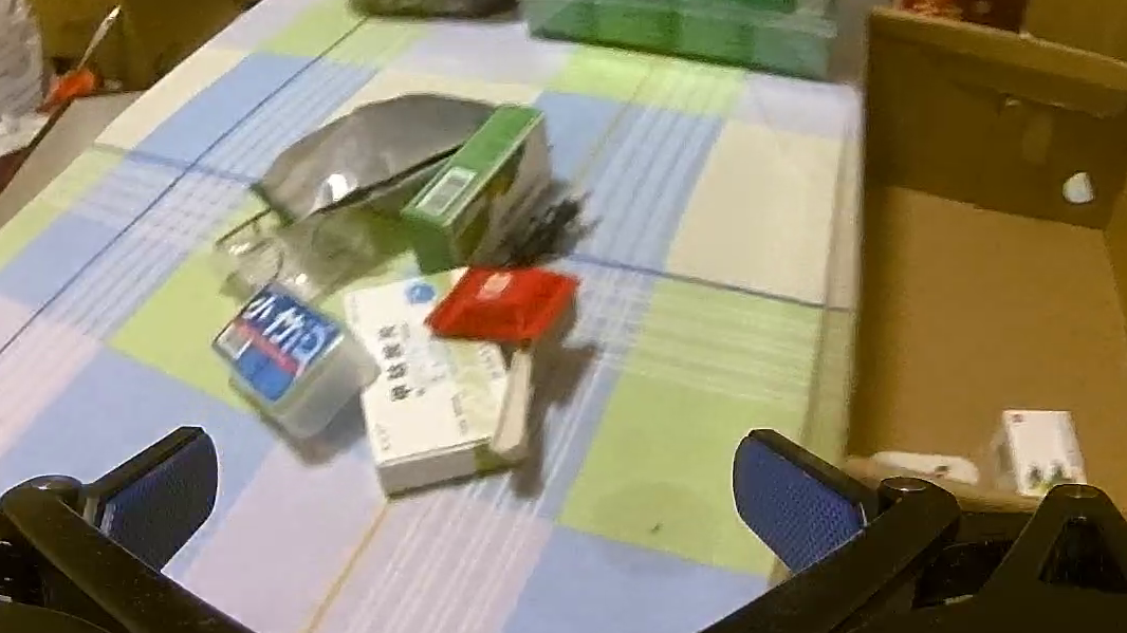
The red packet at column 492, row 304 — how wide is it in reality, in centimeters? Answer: 3.7 cm
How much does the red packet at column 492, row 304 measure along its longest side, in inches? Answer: 2.6 in
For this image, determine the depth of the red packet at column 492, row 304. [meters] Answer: 0.382 m
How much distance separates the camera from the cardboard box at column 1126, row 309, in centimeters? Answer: 37.0 cm
